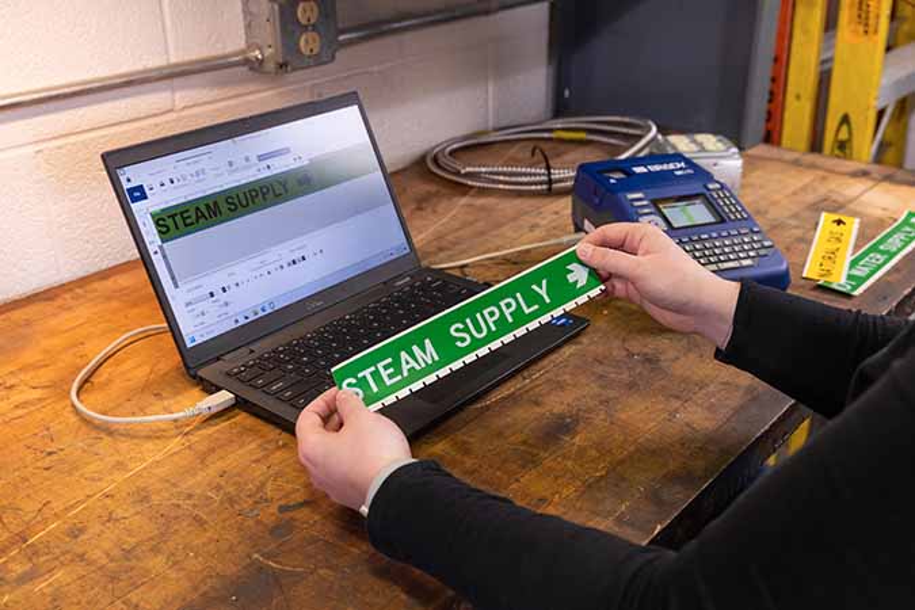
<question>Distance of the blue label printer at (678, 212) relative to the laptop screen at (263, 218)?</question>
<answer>My estimate is 0.48 meters.</answer>
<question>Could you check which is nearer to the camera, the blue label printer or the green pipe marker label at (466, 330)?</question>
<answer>The green pipe marker label, by the look of it.</answer>
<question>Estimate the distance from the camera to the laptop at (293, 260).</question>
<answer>Roughly 1.51 meters from the viewpoint.</answer>
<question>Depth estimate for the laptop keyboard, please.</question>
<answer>Estimated at 1.46 meters.</answer>
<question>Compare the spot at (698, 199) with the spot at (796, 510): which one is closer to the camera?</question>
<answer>Closer: the spot at (796, 510)</answer>
